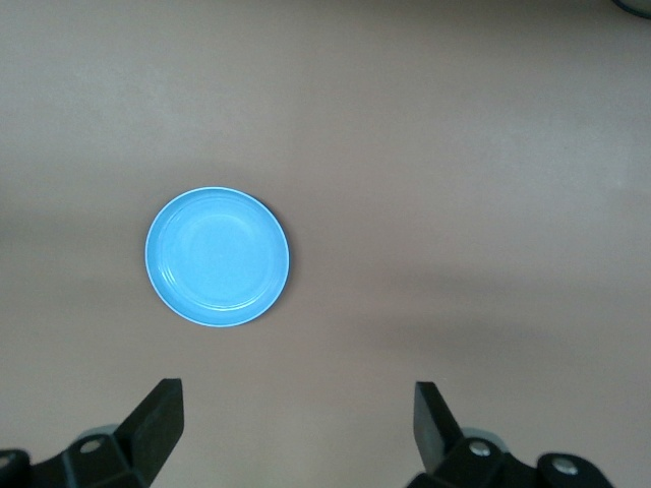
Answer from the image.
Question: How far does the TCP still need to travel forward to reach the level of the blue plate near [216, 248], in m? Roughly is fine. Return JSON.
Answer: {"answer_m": 0.40}

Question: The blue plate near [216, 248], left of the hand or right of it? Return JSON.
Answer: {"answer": "left"}

